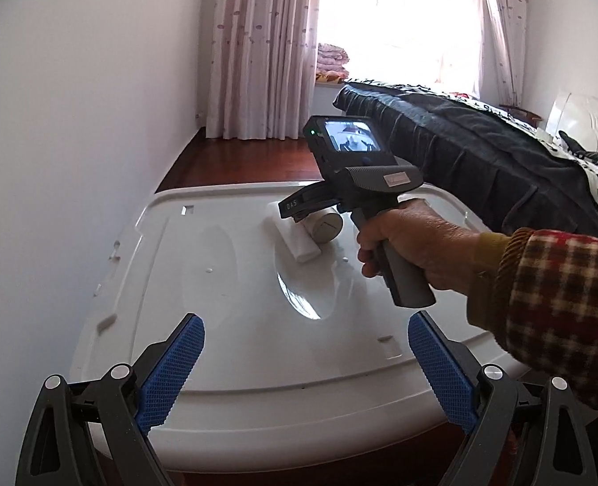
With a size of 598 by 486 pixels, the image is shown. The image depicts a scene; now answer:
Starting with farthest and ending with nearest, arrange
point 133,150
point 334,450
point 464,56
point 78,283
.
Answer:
point 464,56 → point 133,150 → point 78,283 → point 334,450

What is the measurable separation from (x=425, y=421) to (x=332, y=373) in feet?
0.325

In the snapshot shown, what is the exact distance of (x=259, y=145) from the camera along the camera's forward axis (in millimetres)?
1872

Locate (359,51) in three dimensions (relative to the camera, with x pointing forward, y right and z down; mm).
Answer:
(1972, 532, -1723)

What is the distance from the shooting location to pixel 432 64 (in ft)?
7.403

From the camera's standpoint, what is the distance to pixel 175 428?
166 millimetres

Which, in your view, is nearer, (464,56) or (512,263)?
(512,263)

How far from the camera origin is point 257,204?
0.458 m

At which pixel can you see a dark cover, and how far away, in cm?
[461,142], 55.5 cm

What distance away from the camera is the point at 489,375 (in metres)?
0.064

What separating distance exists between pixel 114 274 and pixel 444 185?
710 mm

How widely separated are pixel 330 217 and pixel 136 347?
0.943 ft

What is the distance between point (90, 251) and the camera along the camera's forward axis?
0.554m

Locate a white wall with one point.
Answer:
(62, 133)

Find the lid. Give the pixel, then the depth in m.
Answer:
[226,310], 0.277 m

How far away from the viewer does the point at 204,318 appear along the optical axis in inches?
10.43

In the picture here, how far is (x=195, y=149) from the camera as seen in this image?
1.707 meters

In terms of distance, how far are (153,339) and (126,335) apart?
0.110ft

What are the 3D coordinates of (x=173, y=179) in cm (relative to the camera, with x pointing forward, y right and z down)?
(128.3, -65.1, -32.7)

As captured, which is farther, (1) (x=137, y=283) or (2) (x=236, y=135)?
(2) (x=236, y=135)

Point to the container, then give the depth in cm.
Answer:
(327, 226), 37.3 cm
